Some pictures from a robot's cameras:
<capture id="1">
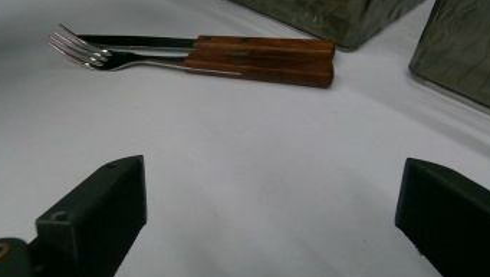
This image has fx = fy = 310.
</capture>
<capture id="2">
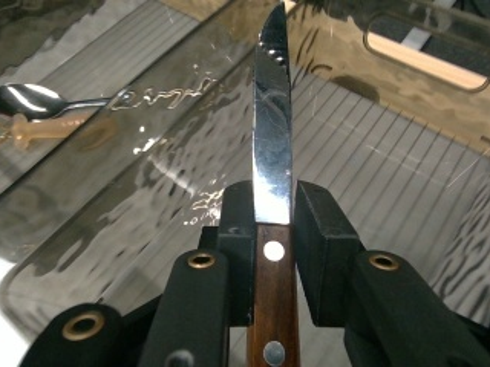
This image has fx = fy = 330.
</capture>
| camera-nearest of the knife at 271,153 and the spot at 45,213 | the knife at 271,153 |
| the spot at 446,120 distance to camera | 24.0 centimeters |
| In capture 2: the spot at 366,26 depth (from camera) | 23.1 centimeters |
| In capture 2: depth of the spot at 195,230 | 21.9 centimeters |
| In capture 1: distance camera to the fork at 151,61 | 22.6 centimeters |
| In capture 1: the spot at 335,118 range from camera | 18.0 centimeters |
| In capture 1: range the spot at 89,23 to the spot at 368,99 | 24.5 centimeters |
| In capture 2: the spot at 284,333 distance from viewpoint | 7.9 centimeters |
